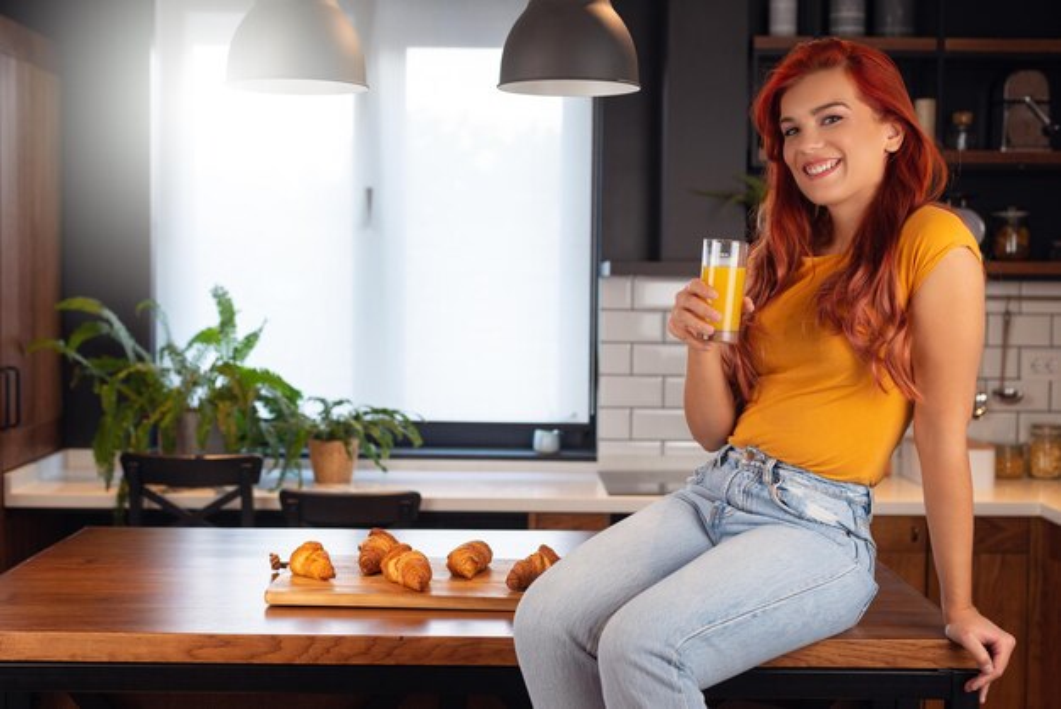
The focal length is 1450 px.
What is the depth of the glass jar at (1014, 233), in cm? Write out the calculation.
Endpoints: (1012, 206), (1012, 260)
True size ≈ 17.7 cm
Apparent size = 260 - 206 = 54 px
Depth = focal length · true size / apparent size = 1450 · 17.7 / 54 = 475.3 cm
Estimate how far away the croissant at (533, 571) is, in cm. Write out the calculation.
Endpoints: (508, 588), (552, 548)
True size ≈ 9.9 cm
Apparent size = √((552 - 508)² + (588 - 548)²) = 59 px
Depth = focal length · true size / apparent size = 1450 · 9.9 / 59 = 243.3 cm
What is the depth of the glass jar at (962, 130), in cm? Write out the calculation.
Endpoints: (962, 110), (962, 151)
True size ≈ 13.6 cm
Apparent size = 151 - 110 = 41 px
Depth = focal length · true size / apparent size = 1450 · 13.6 / 41 = 481.0 cm
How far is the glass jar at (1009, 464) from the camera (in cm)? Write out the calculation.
Endpoints: (1011, 443), (1011, 480)
True size ≈ 12.1 cm
Apparent size = 480 - 443 = 37 px
Depth = focal length · true size / apparent size = 1450 · 12.1 / 37 = 474.2 cm
